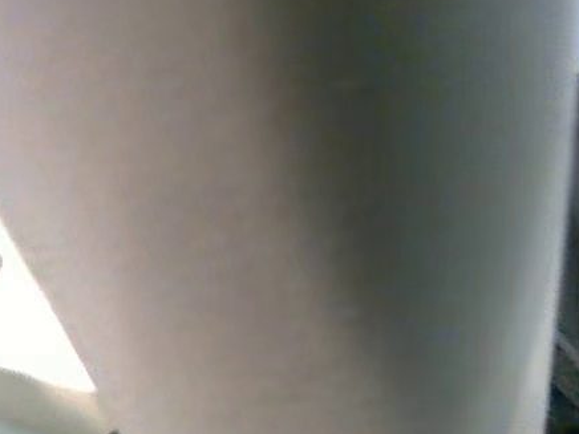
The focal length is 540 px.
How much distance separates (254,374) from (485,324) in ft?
0.074

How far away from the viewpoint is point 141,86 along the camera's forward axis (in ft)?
0.134

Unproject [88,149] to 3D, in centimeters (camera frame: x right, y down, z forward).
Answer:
(-1.6, -0.5, 4.4)

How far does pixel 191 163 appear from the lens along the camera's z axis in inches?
1.67

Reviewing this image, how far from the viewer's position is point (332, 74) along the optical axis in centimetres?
4.0

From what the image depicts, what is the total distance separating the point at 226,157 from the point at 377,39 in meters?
0.014

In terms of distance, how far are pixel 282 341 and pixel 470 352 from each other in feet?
0.062

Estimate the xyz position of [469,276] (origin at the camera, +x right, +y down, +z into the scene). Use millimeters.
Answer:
(16, 5, 49)

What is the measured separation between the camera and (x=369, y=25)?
40 mm

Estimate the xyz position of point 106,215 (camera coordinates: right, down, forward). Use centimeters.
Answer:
(-1.6, 0.0, 4.6)

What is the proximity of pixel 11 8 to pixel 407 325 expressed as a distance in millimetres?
41

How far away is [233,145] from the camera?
0.136 ft

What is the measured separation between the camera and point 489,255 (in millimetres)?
49

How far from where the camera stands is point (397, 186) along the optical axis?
0.044 m

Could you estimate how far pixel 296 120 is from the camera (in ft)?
0.134

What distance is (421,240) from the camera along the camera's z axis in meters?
0.046
